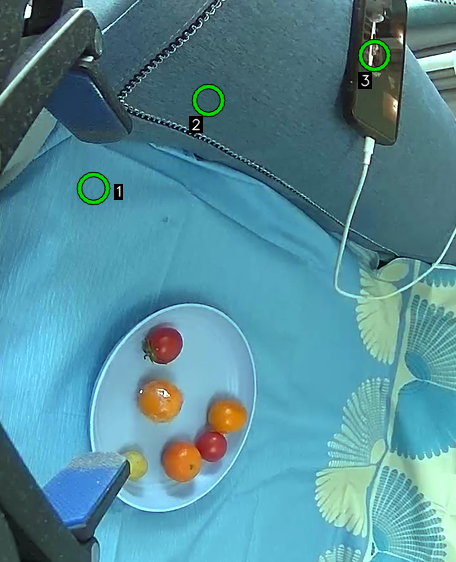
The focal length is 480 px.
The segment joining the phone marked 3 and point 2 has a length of 14.9 cm.
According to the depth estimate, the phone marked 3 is 35.5 cm from the camera.
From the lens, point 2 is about 33.6 cm away.
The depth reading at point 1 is 36.6 cm.
